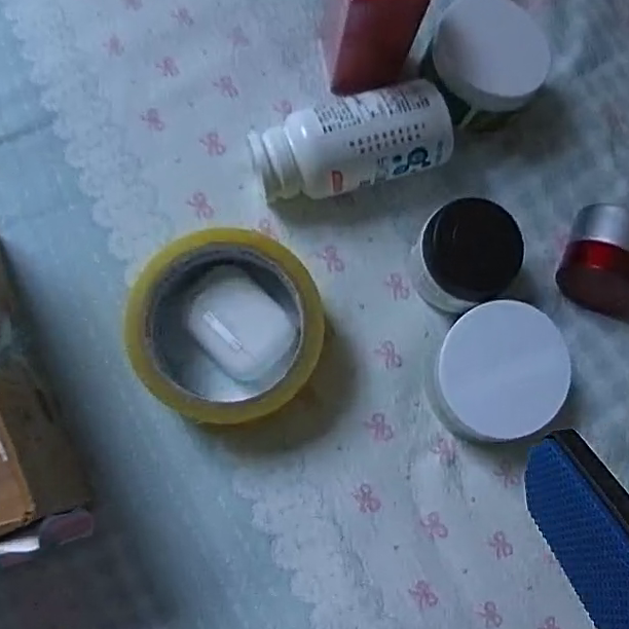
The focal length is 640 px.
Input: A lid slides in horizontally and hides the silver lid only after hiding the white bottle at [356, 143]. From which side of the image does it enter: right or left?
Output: left
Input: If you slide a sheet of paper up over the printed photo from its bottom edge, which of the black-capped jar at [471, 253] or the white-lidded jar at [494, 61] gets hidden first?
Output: the black-capped jar
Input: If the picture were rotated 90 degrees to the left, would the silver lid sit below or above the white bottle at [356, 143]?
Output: above
